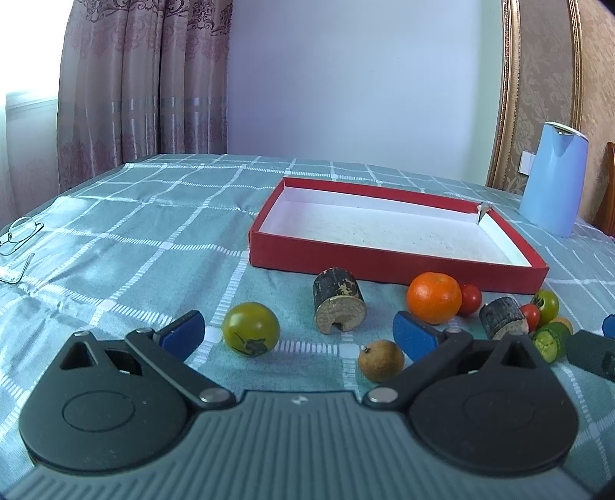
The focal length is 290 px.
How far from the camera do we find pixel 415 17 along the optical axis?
32.19 inches

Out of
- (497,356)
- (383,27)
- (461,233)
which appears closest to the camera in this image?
(497,356)

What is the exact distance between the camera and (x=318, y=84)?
1079mm

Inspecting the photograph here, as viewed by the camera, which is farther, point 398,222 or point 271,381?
point 398,222

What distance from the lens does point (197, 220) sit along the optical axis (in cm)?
32.4

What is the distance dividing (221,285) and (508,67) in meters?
1.171

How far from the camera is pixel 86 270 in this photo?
8.33 inches

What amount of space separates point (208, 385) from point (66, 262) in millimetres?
260

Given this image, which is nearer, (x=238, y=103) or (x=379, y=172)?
(x=379, y=172)

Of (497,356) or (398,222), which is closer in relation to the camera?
(497,356)

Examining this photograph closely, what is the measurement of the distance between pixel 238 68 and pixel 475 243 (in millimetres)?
1269

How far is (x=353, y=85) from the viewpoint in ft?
3.407

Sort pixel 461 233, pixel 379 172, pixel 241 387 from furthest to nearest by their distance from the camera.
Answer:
pixel 379 172
pixel 461 233
pixel 241 387

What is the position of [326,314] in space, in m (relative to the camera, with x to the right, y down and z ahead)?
(0.017, 0.045, 0.179)

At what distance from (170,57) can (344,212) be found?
3.059 feet

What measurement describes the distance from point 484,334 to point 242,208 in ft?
1.016

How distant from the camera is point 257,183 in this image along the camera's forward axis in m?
0.469

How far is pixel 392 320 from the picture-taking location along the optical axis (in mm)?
199

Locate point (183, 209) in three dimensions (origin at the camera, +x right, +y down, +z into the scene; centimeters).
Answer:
(-15.1, -4.5, 35.1)

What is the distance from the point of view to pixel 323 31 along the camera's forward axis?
0.965 m

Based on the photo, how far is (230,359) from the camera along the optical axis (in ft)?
0.513

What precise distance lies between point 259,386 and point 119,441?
110 millimetres

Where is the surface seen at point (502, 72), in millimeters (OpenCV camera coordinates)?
(772, -653, 732)
